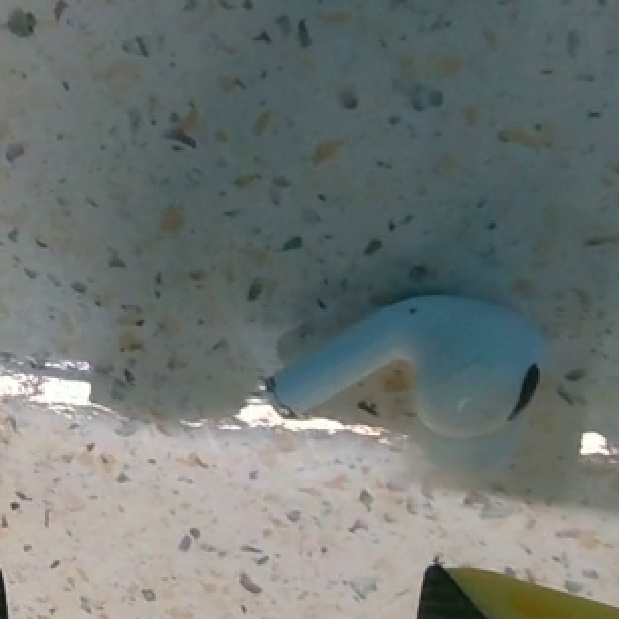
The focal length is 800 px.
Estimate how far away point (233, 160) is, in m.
0.099
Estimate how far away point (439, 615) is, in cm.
8.5
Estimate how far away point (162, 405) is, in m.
0.114
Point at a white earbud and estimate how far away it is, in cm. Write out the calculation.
Pixel: (472, 350)
Endpoints: (321, 348), (538, 379)
Size in pixels = sqrt((538 - 321)**2 + (379 - 348)**2) = 219 px
Actual size ~ 2.7 cm
Depth = focal length * actual size / size in pixels = 800 * 2.7 / 219 = 9.9 cm
